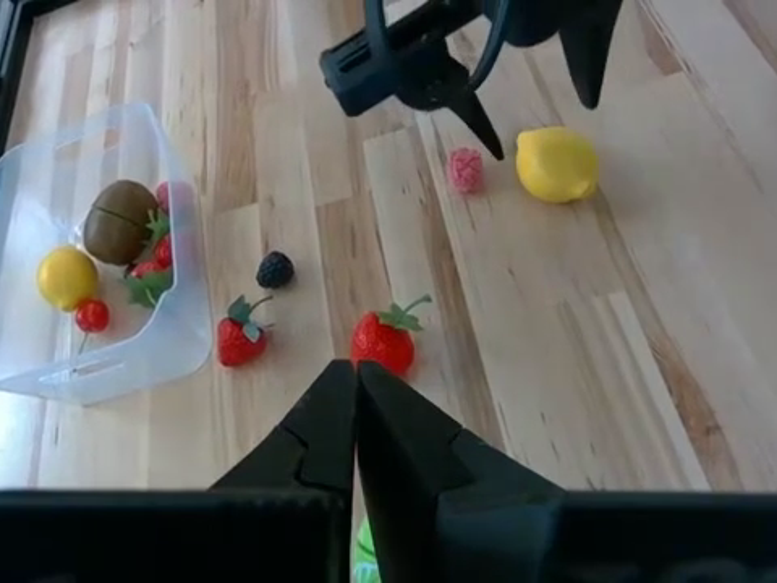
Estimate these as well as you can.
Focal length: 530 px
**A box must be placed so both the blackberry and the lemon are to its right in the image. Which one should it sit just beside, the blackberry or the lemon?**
the lemon

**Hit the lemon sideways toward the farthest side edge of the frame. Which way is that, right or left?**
right

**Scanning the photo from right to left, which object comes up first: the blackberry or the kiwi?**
the blackberry

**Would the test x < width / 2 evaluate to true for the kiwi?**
yes

